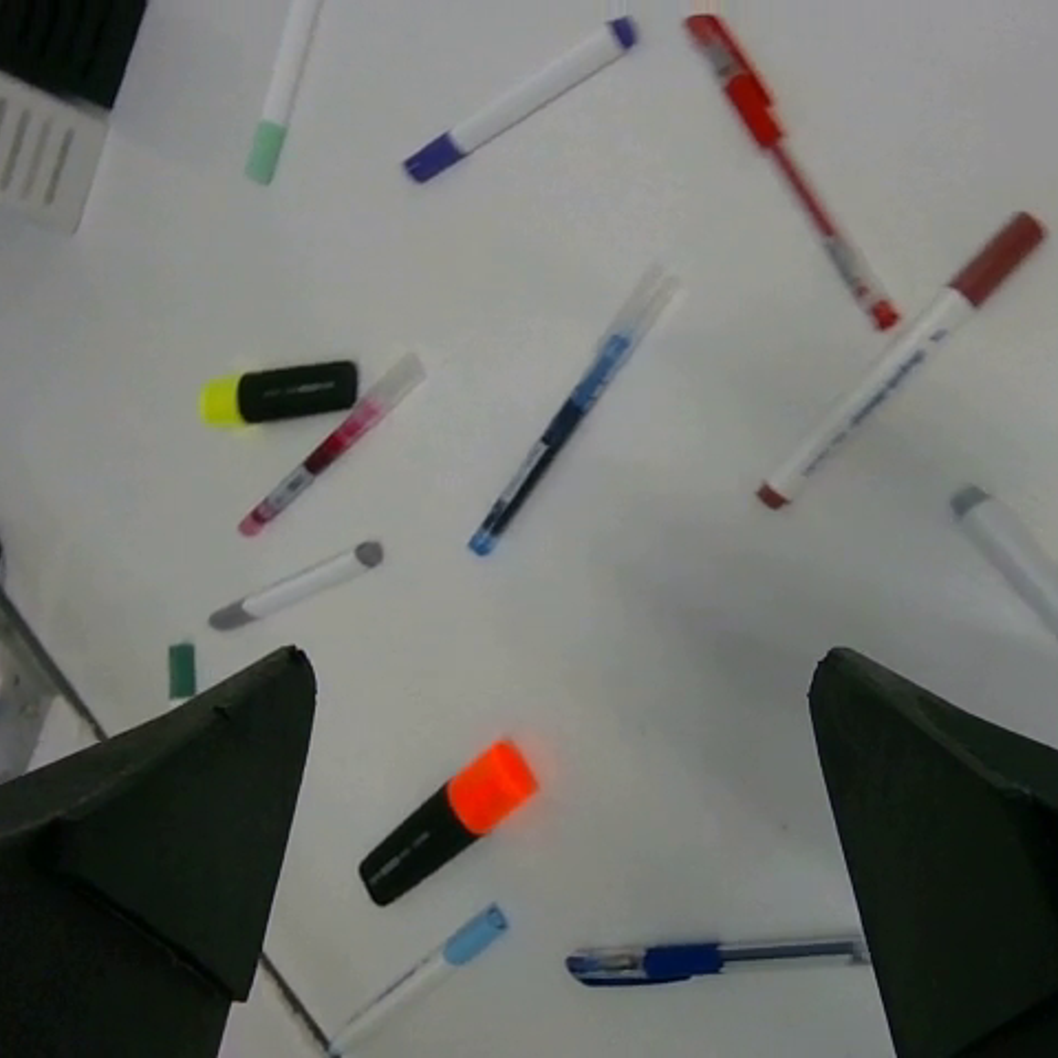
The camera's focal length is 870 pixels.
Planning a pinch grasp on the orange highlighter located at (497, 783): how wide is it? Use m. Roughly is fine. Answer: That'd be about 0.03 metres.
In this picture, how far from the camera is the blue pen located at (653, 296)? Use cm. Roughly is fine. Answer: Maybe 34 centimetres.
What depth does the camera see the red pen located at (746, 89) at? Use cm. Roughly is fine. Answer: 32 centimetres from the camera.
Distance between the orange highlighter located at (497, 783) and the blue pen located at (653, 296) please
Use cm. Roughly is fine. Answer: ~21 centimetres
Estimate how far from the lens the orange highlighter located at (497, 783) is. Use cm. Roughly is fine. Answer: 35 centimetres from the camera.
